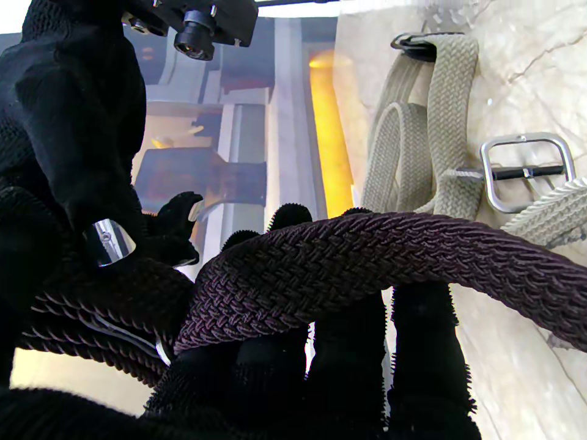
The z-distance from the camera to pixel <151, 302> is 10.4 centimetres.
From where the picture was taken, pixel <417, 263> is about 10.0 centimetres away.
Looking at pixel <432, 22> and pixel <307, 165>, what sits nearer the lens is pixel <432, 22>.
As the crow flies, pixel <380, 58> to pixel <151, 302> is 50.2 centimetres.
